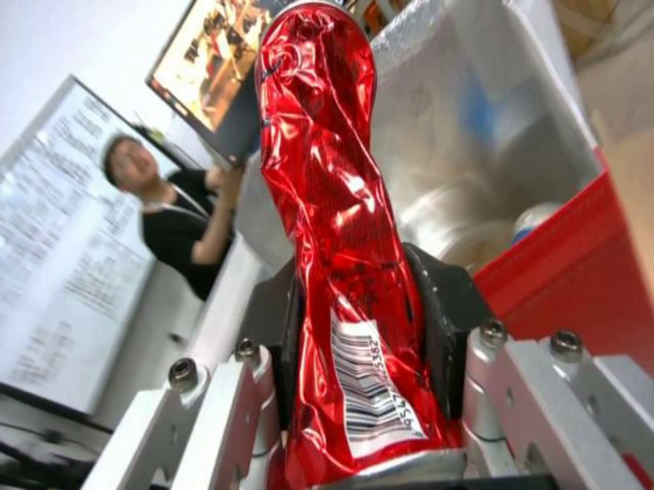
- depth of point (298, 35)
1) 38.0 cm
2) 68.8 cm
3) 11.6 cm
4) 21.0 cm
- 3
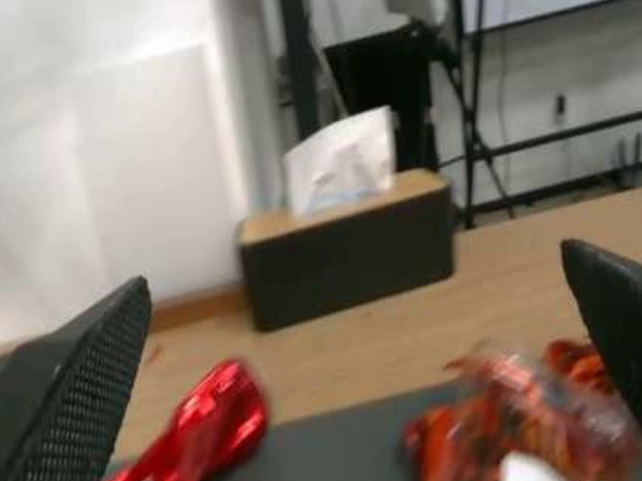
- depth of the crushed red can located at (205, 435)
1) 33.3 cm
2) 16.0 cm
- 1
